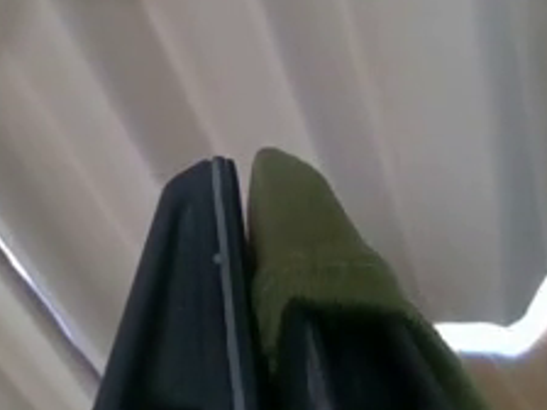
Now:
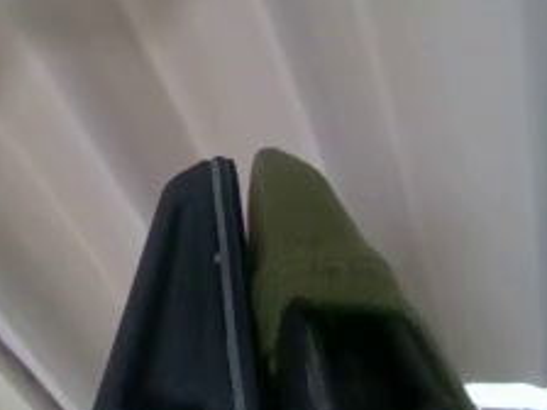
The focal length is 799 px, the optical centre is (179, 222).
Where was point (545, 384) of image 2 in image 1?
[507, 323]
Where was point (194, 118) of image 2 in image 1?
[185, 67]
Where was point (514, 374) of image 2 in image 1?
[478, 314]
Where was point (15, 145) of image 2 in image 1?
[28, 82]
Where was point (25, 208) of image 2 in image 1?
[36, 140]
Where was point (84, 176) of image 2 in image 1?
[87, 113]
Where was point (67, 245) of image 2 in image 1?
[71, 174]
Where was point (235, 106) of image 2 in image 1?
[219, 53]
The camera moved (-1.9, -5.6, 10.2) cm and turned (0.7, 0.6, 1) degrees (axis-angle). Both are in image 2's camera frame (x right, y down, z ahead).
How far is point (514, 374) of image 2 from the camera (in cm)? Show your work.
Same point in image 1: (478, 314)
Lens distortion: small
With the camera's turn undone = (478, 314) rotated by (-0.7, -0.6, -1) degrees = (471, 318)
Disparity in y = 318 − 374 = -56 px
Pixels from centre = 318 − 222 = 96 px
Depth = (focal length × move down − pixels from centre × move ahead) ÷ disparity = (799 × (-5.6) − 96 × 10.2) ÷ (-56) = (-4474.4 − 979.2) ÷ (-56) = -5453.6 ÷ (-56) = 97.4 cm
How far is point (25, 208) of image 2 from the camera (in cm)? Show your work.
Same point in image 1: (36, 140)
Lens distortion: small
With the camera's turn undone = (36, 140) rotated by (-0.7, -0.6, -1) degrees = (26, 152)
Disparity in y = 152 − 208 = -56 px
Pixels from centre = 152 − 222 = -70 px
Depth = (focal length × move down − pixels from centre × move ahead) ÷ disparity = (799 × (-5.6) − (-70) × 10.2) ÷ (-56) = (-4474.4 − (-714)) ÷ (-56) = -3760.4 ÷ (-56) = 67.2 cm
